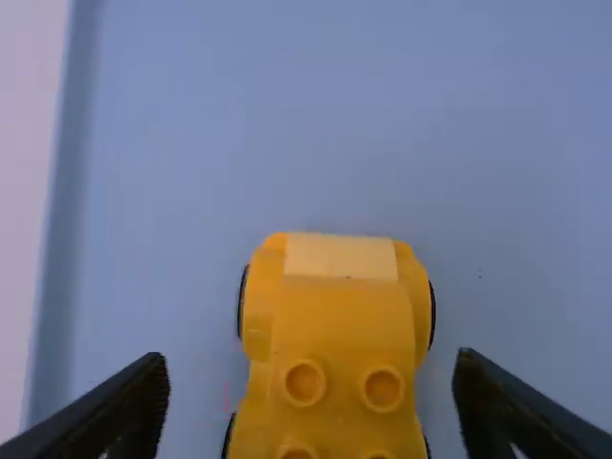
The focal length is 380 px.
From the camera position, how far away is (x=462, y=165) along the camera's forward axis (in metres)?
0.149

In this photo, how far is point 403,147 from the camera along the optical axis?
151 mm

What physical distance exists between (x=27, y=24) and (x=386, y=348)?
0.709ft

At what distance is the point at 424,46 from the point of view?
161 mm

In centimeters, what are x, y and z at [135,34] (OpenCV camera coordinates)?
(-7.7, -8.9, 16.6)

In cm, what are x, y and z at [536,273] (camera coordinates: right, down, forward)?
(8.5, 1.5, 13.8)

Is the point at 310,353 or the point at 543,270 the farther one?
the point at 543,270

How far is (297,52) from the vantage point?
0.162 meters

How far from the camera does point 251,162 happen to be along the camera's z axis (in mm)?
152

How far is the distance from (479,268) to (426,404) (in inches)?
2.07

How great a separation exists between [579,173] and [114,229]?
0.606 ft

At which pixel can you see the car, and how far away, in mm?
(335, 316), 88 mm

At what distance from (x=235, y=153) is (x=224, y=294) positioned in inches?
2.23

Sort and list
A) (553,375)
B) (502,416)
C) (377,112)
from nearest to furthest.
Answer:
(502,416) < (553,375) < (377,112)

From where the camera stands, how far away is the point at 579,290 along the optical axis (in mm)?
136

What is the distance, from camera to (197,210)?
0.148 metres

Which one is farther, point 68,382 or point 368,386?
point 68,382

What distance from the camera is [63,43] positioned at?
17.5 centimetres
